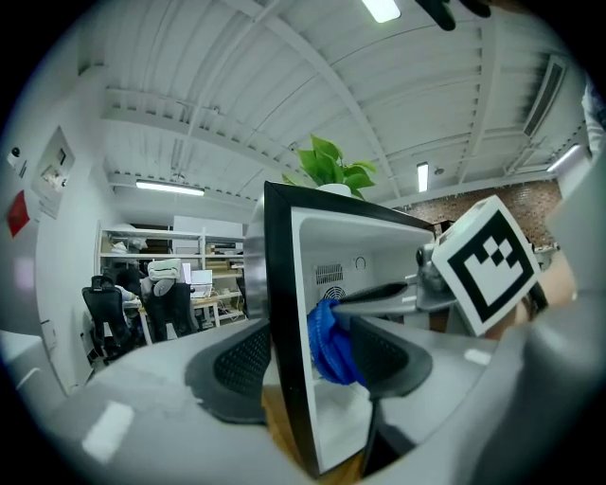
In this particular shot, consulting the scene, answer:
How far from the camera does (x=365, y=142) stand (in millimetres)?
1847

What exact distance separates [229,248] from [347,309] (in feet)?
10.932

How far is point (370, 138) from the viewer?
1.614 m

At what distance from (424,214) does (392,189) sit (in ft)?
3.330

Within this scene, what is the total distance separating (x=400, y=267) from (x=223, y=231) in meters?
3.930

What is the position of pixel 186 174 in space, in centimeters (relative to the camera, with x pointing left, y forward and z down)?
(232.7, 205.5, -136.4)

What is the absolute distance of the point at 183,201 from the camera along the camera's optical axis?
258.8cm

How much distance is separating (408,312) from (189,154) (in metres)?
2.917

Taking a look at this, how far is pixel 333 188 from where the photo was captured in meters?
0.273

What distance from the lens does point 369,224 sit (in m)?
0.163

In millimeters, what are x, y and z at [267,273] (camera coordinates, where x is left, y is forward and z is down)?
(30, 101, 20)

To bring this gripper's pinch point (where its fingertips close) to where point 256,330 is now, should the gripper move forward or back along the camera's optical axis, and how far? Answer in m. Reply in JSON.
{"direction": "back", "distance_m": 0.041}

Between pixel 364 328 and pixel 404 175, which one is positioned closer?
pixel 364 328

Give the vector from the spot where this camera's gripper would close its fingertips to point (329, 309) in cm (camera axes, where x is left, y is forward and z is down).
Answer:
(-1.7, 4.6, 1.9)

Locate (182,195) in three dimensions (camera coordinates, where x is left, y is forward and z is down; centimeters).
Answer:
(278.5, 245.1, -112.3)

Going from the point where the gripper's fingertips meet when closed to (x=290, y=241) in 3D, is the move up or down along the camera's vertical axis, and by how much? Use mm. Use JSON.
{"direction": "up", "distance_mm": 58}

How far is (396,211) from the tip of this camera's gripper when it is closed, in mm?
191

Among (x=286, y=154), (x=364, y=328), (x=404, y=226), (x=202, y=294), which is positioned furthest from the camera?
(x=286, y=154)

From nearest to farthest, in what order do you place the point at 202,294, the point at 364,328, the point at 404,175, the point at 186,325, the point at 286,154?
the point at 364,328 < the point at 186,325 < the point at 202,294 < the point at 286,154 < the point at 404,175

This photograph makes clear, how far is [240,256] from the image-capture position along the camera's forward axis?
2977mm

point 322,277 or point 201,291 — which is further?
point 201,291

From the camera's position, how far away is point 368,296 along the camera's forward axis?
15.8 centimetres

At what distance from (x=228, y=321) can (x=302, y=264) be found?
10.434 feet

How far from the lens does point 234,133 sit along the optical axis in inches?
59.65

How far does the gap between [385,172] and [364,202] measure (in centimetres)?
298.3

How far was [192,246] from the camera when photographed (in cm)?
272.4
